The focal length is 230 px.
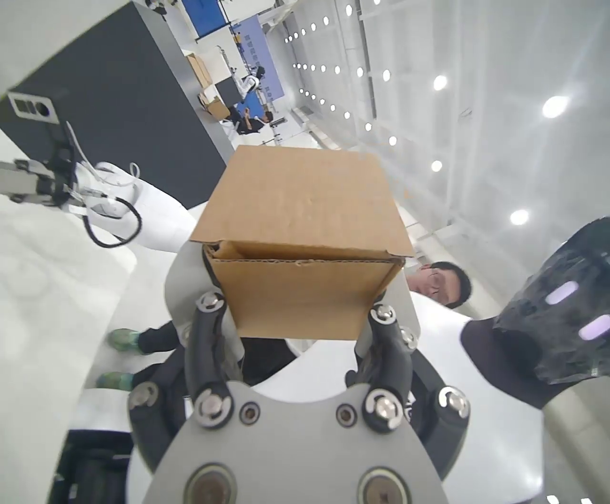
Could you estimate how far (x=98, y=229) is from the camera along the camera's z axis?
536mm

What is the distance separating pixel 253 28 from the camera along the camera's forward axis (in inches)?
222.02

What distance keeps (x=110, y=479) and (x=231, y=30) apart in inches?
331.23

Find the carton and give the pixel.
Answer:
[301,249]

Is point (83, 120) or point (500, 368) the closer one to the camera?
point (500, 368)

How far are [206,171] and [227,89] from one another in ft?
9.992

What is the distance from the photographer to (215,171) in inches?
41.35

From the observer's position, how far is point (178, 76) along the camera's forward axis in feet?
2.793

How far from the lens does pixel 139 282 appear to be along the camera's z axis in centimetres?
143.0

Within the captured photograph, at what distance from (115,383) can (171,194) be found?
0.912 m

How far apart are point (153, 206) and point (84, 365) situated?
32.4cm

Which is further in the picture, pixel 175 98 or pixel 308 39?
pixel 308 39

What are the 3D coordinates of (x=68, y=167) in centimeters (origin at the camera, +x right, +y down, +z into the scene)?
(-32.4, -12.3, 29.9)

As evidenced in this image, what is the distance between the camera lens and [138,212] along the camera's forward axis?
1.337 feet

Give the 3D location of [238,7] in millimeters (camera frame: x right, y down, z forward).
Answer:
(-1493, -6297, 5327)

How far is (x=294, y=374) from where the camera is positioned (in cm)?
35.1

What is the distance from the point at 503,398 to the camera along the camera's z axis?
245 mm

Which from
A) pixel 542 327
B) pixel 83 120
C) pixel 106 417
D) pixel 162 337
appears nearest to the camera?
pixel 542 327
